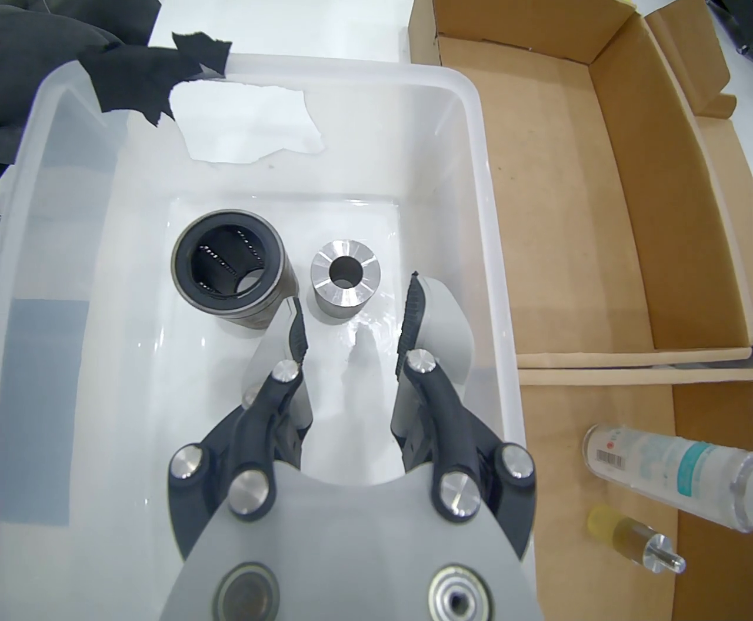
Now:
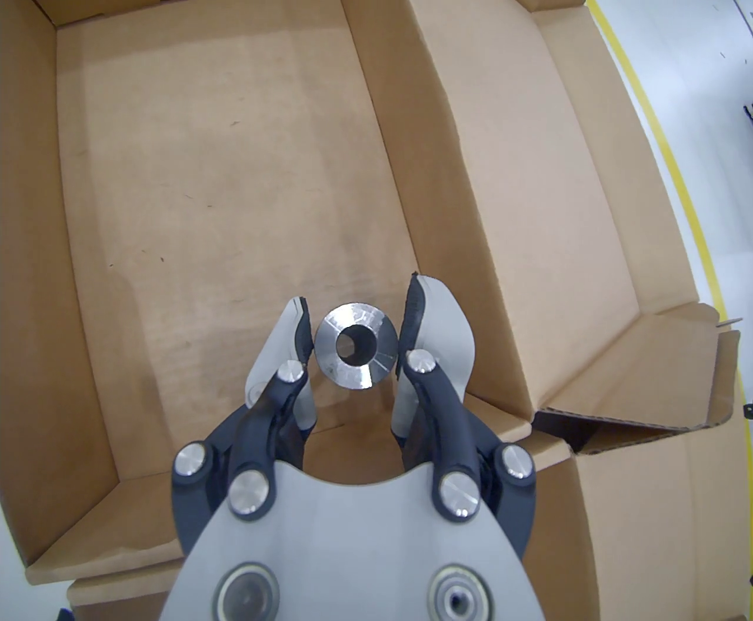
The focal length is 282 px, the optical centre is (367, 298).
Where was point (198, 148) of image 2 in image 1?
[508, 140]
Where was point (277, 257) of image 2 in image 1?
[552, 223]
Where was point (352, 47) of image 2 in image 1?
[599, 107]
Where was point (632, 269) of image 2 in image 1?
out of view
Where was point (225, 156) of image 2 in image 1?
[524, 150]
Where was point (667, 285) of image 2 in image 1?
out of view
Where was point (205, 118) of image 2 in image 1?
[513, 123]
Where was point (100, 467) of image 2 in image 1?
hidden
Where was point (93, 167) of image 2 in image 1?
hidden
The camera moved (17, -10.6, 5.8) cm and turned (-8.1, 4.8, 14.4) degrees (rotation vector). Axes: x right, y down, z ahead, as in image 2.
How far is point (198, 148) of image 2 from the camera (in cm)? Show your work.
In image 1: (508, 140)
Lens distortion: small
Without the rotation = (508, 140) rotated by (8.1, -4.8, -14.4) degrees = (441, 59)
Shift in x = 441 − 198 = 243 px
Pixels from centre = 441 − 367 = 74 px
Depth = (focal length × move right − pixels from centre × move ahead) ÷ shift = (282 × 17 − 74 × 5.8) ÷ 243 = (4794 − 429.2) ÷ 243 = 4364.8 ÷ 243 = 18.0 cm
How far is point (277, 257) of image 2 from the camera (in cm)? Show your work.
In image 1: (552, 223)
Lens distortion: small
Without the rotation = (552, 223) rotated by (8.1, -4.8, -14.4) degrees = (501, 141)
Shift in x = 501 − 277 = 224 px
Pixels from centre = 501 − 367 = 134 px
Depth = (focal length × move right − pixels from centre × move ahead) ÷ shift = (282 × 17 − 134 × 5.8) ÷ 224 = (4794 − 777.2) ÷ 224 = 4016.8 ÷ 224 = 17.9 cm
